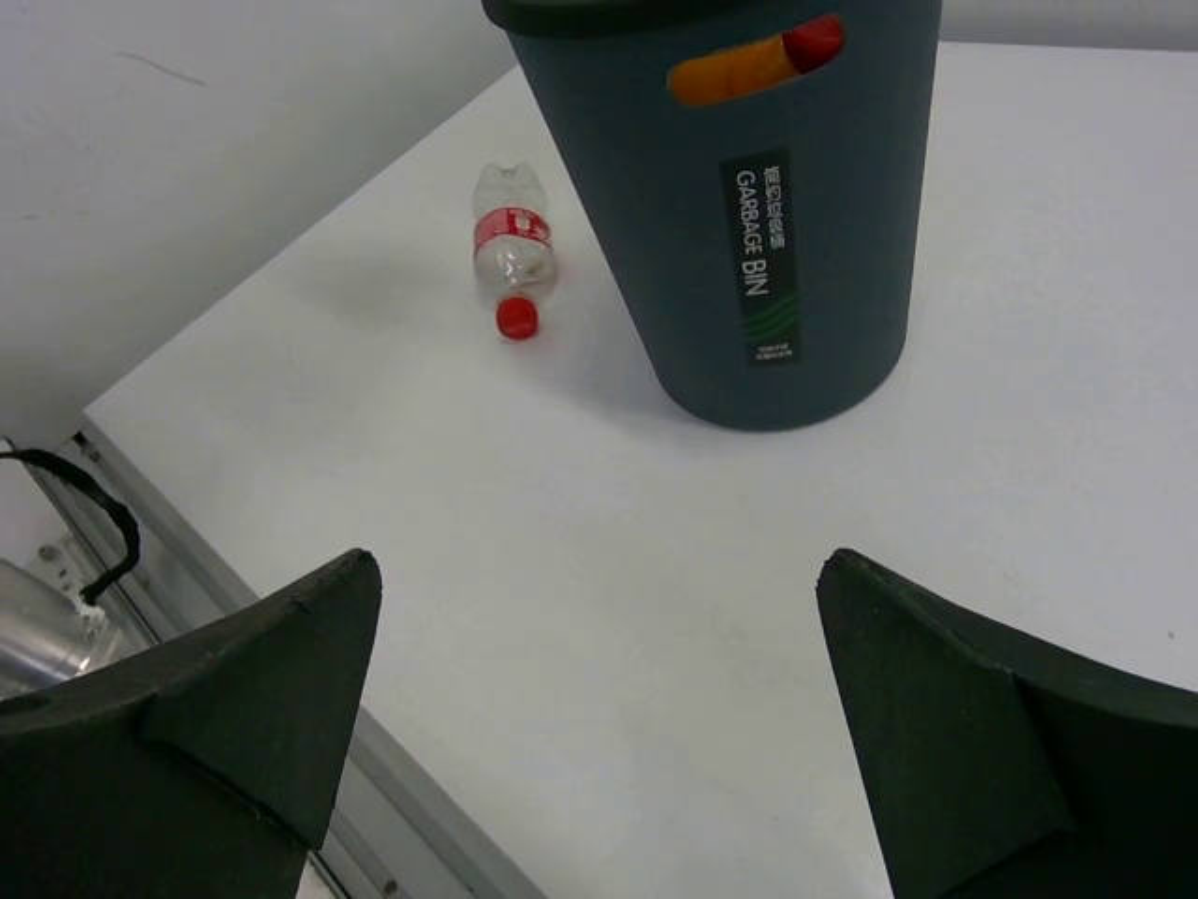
Measured from the camera, what are the coordinates of the small printed label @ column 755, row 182 along x right, y down, z forward? Please use inches.
(2.2, -4.2, 11.2)
